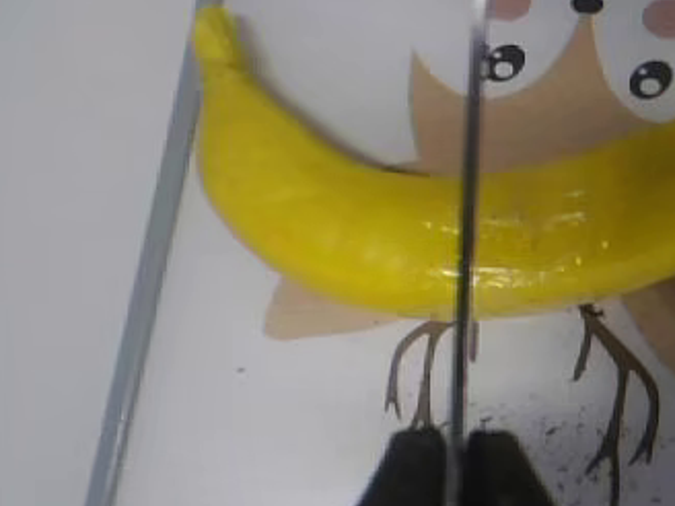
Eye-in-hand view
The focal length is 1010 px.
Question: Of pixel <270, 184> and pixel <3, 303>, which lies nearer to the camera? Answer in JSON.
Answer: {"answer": "pixel <270, 184>"}

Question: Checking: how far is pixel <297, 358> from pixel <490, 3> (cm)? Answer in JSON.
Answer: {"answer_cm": 11.9}

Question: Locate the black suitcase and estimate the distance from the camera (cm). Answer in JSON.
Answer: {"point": null, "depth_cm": null}

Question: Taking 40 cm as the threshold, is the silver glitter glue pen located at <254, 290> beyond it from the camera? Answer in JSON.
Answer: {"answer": null}

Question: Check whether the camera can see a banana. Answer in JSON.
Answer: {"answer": true}

